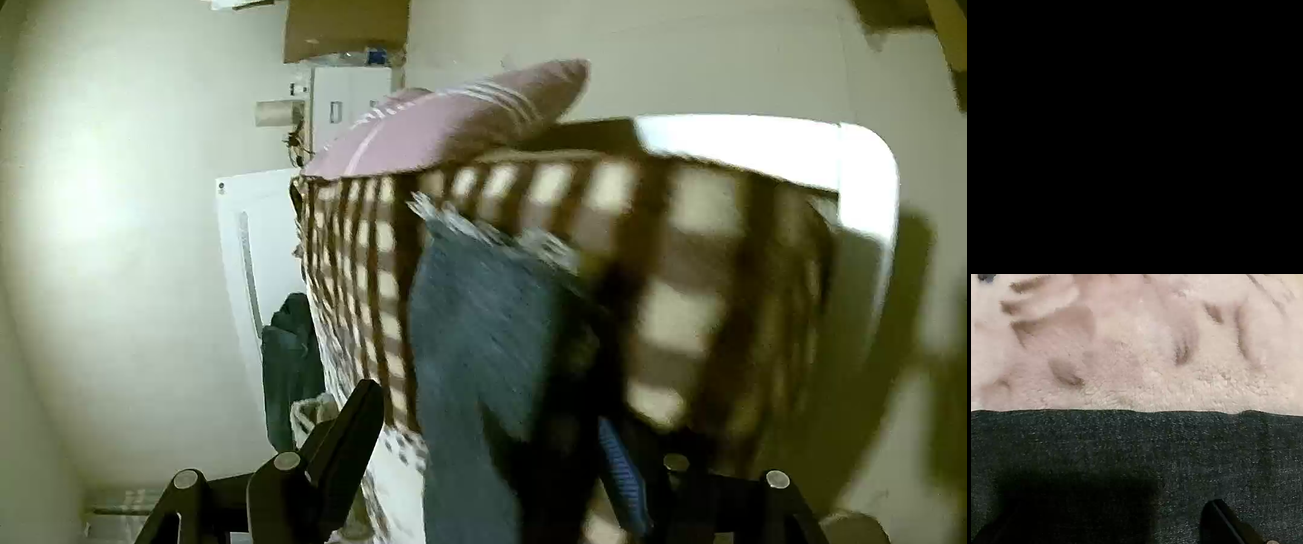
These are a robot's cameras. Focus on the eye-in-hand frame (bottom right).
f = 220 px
the fuzzy blanket located at (1115,357) observed depth: 5.2 inches
the spot at pixel (1113,359) distance to camera: 5.2 inches
distance from the fuzzy blanket located at (1115,357) to the spot at pixel (1138,350): 0.6 inches
3D dist the spot at pixel (1113,359) to the spot at pixel (1112,324): 0.9 inches
depth of the spot at pixel (1138,350): 5.4 inches
the spot at pixel (1139,362) depth value: 5.4 inches
